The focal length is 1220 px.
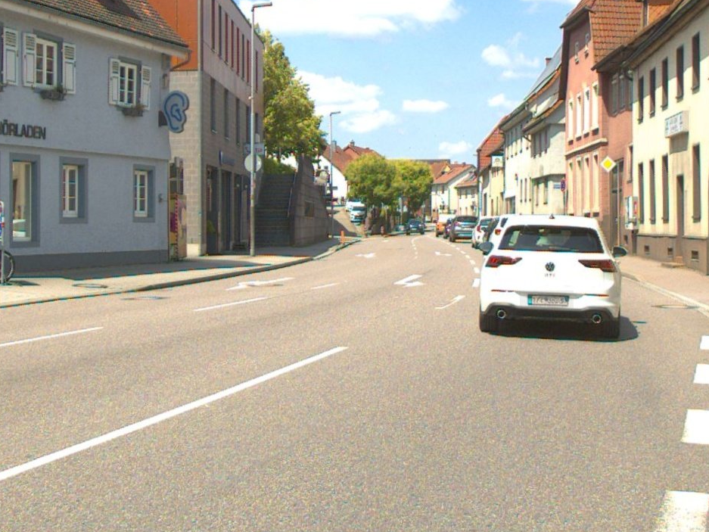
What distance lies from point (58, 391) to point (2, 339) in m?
4.89

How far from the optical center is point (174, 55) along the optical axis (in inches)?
1307

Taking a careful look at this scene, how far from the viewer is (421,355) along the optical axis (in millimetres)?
13066

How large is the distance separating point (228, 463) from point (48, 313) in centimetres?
1221

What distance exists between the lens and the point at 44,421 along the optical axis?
8817 millimetres

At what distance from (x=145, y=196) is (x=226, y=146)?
45.0 ft

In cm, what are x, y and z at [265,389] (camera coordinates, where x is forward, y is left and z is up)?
(1047, 76, -100)

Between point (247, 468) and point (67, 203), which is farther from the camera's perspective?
point (67, 203)

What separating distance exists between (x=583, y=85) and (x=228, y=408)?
44.5 m

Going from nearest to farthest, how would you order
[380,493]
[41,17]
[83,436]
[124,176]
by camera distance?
[380,493], [83,436], [41,17], [124,176]

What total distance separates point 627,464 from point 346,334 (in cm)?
758

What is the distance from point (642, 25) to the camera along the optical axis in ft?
142

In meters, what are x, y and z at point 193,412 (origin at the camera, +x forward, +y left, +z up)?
(9.25, 1.22, -1.06)

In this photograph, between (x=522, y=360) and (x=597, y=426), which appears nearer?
(x=597, y=426)

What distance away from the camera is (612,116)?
46963 mm

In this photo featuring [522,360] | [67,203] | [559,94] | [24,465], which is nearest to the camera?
[24,465]

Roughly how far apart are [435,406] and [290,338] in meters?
5.04

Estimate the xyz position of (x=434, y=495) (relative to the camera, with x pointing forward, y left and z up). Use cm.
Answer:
(673, -43, -118)

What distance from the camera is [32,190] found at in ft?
92.5

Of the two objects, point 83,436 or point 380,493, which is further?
point 83,436

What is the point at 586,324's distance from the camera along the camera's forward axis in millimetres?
15231

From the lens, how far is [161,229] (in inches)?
1324

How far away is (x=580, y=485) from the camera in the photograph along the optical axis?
718 cm
